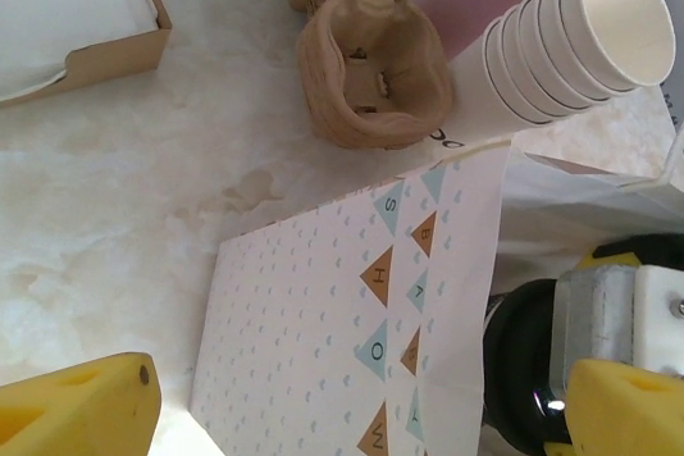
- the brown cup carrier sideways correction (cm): 0.9 to the right
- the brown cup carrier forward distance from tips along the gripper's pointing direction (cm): 32.8
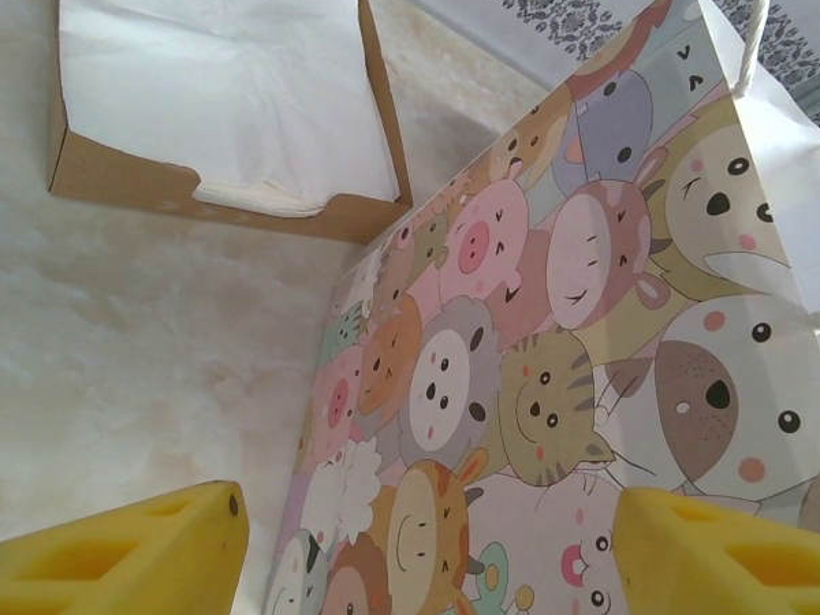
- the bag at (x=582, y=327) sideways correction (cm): 4.8 to the right
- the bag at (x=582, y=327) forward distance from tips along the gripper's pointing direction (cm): 8.1
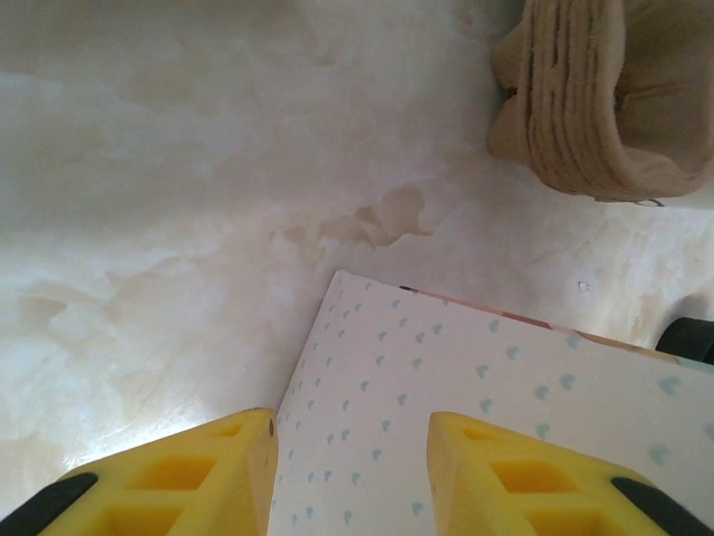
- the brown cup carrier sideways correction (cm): 9.5 to the right
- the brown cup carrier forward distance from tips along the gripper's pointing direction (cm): 10.2
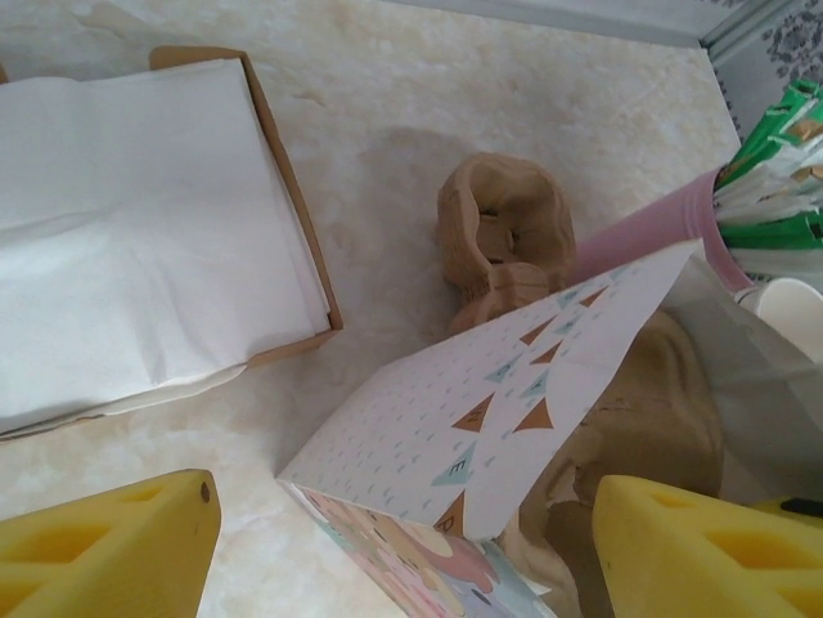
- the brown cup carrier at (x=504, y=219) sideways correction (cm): 8.3 to the right
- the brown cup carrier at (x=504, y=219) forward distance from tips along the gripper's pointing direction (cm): 35.1
